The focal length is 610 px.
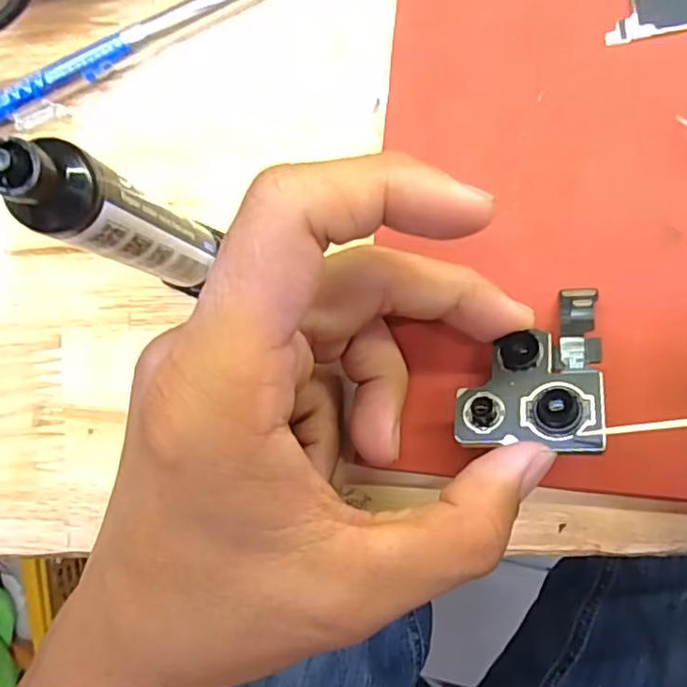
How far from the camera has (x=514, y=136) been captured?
0.592ft

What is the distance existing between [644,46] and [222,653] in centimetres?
19.6

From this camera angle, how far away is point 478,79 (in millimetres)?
183

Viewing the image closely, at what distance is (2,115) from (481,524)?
18.8cm

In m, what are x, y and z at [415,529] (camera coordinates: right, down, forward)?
(0.016, 0.041, 0.131)

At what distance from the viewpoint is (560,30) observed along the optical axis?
18.0 cm

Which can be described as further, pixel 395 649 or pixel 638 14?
pixel 395 649

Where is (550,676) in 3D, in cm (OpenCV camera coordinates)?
(13.4, 21.5, 36.7)

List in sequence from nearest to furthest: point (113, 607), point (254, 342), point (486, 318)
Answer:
point (254, 342) → point (113, 607) → point (486, 318)

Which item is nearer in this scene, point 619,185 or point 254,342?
point 254,342

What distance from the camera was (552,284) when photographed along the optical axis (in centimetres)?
17.7

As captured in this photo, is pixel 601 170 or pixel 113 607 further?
pixel 601 170

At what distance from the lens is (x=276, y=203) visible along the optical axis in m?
0.115

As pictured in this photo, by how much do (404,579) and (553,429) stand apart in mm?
56

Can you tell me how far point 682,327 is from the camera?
0.558ft

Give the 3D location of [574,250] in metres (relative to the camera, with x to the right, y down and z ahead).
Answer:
(0.069, -0.028, 0.178)

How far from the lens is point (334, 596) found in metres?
0.128

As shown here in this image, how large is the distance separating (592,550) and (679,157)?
121 millimetres

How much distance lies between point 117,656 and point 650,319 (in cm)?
16.6

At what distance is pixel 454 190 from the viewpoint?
0.125 meters

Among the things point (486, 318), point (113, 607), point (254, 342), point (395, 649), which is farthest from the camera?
point (395, 649)

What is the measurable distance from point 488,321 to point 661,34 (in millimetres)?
99

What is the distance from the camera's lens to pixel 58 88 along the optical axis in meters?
0.203
